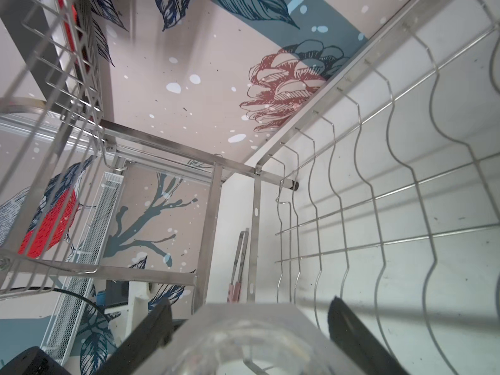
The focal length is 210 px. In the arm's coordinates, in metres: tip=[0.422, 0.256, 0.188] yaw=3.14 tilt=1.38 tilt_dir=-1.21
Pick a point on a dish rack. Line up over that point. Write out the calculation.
Dish rack: at (355, 222)
Spot straight below the gripper: (448, 333)
Offset right in the picture ≈ -0.034 m
Offset up in the picture ≈ 0.104 m
Picture right, in the arm's axes = (cos(yaw), sin(yaw)) = (cos(3.14), sin(3.14)) = (-1.000, 0.002)
Picture up, in the arm's axes = (-sin(yaw), cos(yaw)) = (-0.002, -1.000)
Move = offset right × picture right + offset up × picture up = -0.034 × (-1.000, 0.002) + 0.104 × (-0.002, -1.000) = (0.034, -0.104) m
New position = tip + move = (0.422, 0.256) + (0.034, -0.104) = (0.456, 0.152) m
Distance to move = √(0.034² + (-0.104)²) = 0.109 m
Already lined up (within 0.02 m)? 0.109 ≥ 0.02, so no
